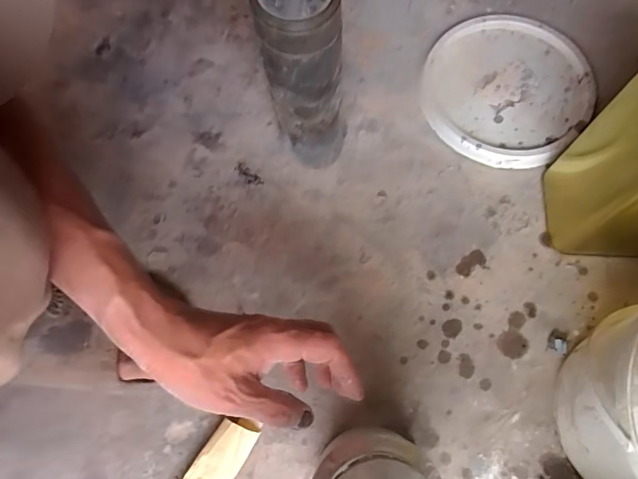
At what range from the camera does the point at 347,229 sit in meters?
0.519

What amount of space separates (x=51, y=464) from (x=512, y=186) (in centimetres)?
55.4

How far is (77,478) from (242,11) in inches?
22.57

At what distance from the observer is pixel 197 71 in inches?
23.68

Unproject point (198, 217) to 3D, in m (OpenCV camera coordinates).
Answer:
(-0.134, -0.024, 0.535)

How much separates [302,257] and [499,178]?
24.0cm

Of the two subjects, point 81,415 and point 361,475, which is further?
point 81,415

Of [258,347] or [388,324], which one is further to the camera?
[388,324]

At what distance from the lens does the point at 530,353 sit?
0.463m

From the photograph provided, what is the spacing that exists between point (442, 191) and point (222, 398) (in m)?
0.349

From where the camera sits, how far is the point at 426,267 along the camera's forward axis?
0.498 metres

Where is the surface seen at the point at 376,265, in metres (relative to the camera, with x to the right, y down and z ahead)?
(0.062, 0.029, 0.502)

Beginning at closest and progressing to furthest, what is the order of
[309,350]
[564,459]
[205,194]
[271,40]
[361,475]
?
[361,475] → [309,350] → [271,40] → [564,459] → [205,194]

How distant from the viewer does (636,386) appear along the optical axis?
296mm

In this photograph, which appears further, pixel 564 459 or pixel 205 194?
pixel 205 194

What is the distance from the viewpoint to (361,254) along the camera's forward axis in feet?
1.664

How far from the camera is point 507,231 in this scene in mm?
505

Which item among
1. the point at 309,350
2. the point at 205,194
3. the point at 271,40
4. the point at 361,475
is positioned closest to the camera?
the point at 361,475

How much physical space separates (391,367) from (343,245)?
139mm

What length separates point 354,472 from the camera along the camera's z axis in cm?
28.0

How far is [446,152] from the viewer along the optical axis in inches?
21.30

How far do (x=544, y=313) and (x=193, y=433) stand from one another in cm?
37.6

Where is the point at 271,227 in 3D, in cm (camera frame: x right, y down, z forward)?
(-5.1, -1.2, 52.6)
